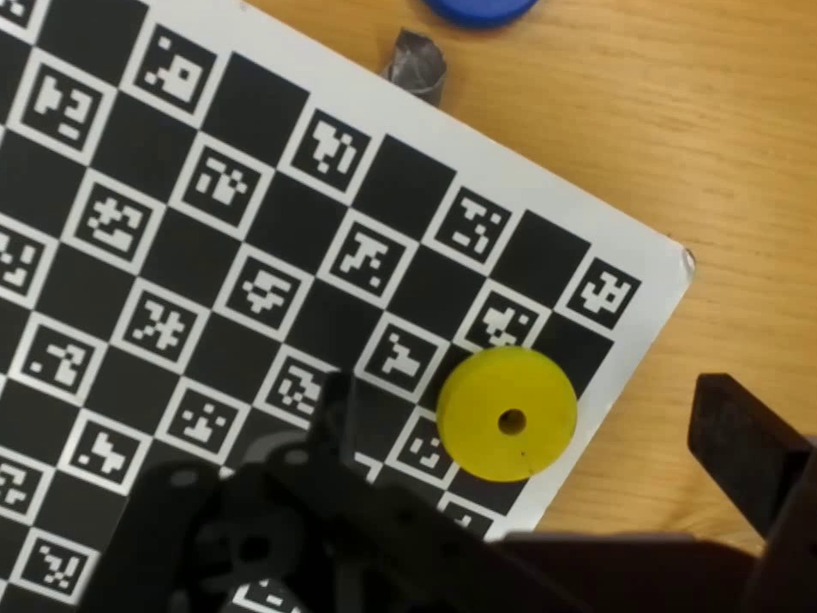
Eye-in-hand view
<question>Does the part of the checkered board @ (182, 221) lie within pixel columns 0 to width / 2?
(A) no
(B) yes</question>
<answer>(B) yes</answer>
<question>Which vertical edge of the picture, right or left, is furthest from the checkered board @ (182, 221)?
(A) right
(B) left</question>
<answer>(A) right</answer>
